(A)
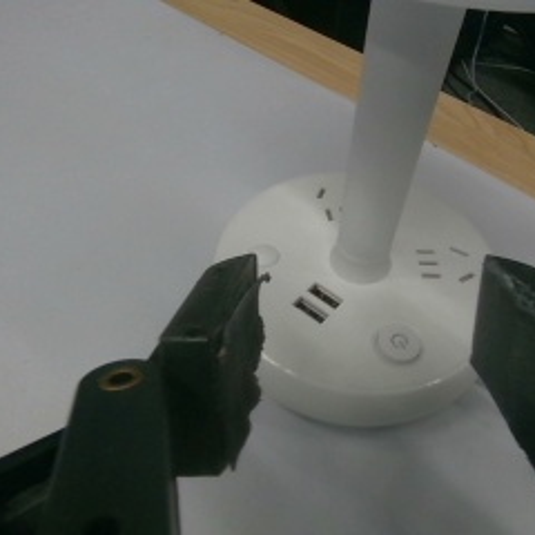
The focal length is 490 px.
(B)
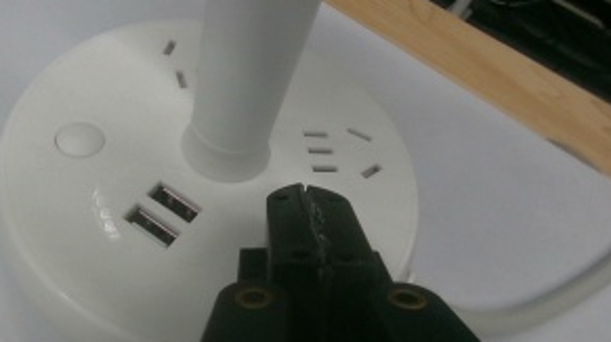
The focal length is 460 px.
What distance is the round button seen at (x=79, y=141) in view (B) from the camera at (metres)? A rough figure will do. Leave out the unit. 0.12
